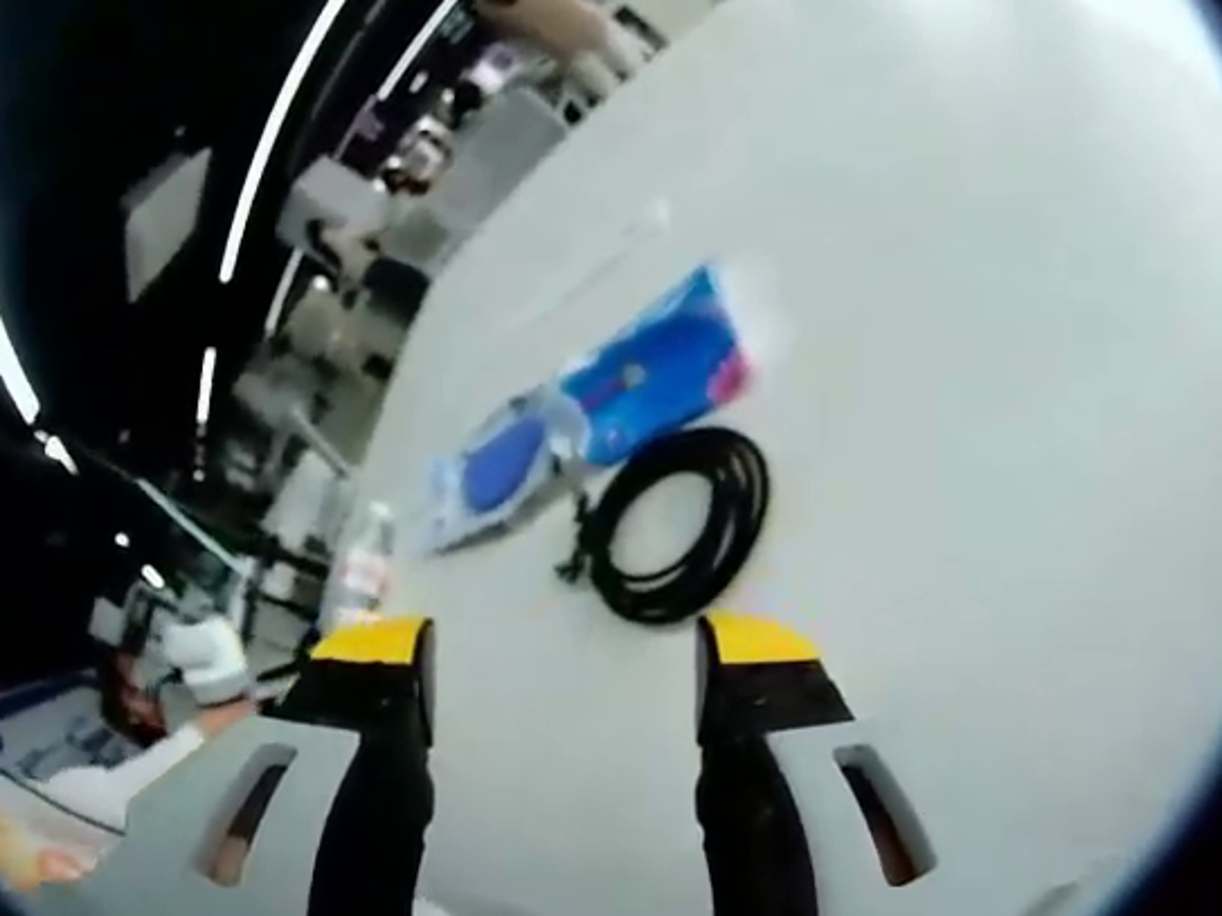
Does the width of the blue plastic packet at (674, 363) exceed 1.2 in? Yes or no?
Yes
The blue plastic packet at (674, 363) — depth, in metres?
0.288 m
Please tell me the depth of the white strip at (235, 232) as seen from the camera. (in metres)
3.522 m
